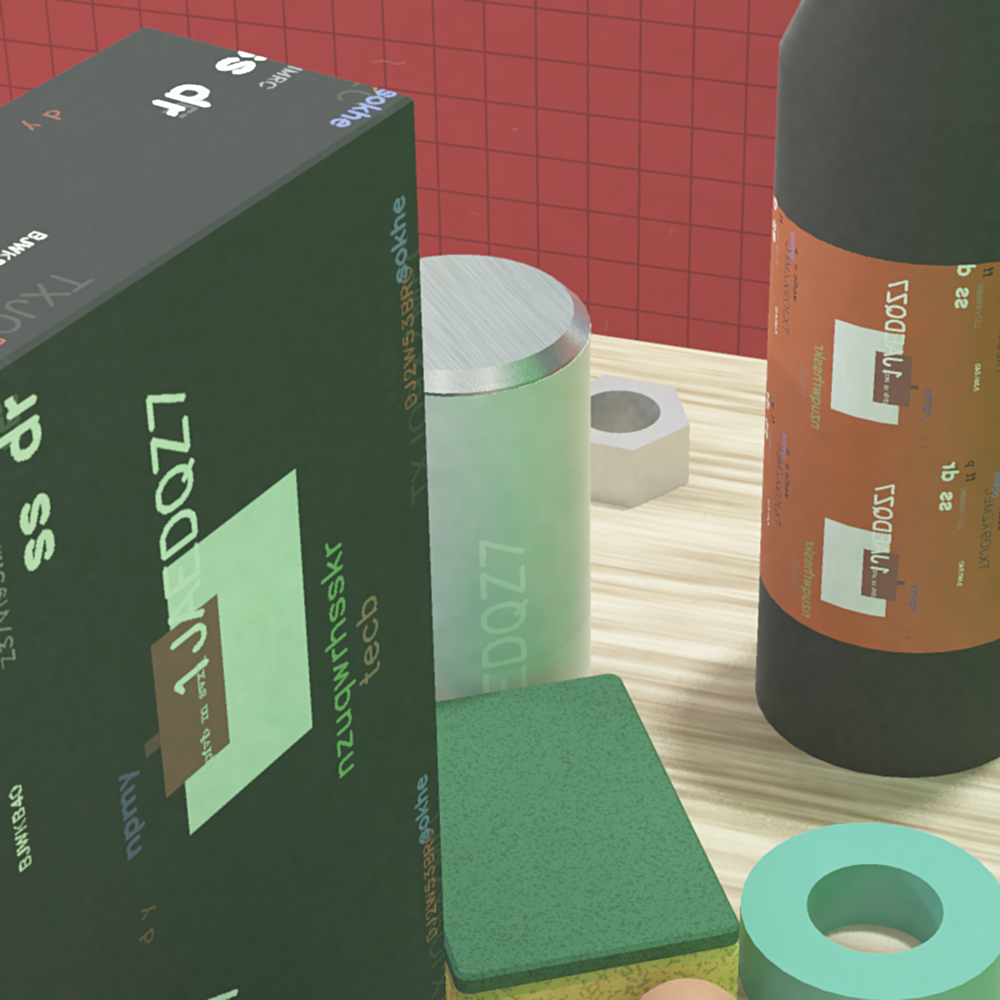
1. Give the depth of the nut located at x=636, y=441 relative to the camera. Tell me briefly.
85.7 cm, roughly.
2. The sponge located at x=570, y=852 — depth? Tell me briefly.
The camera is 68.4 cm from the sponge located at x=570, y=852.
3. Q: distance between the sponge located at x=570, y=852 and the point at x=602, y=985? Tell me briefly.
Close to 3.7 cm.
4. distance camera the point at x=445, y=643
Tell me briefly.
Depth: 73.1 cm.
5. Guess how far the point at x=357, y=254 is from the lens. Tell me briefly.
45.2 cm or so.
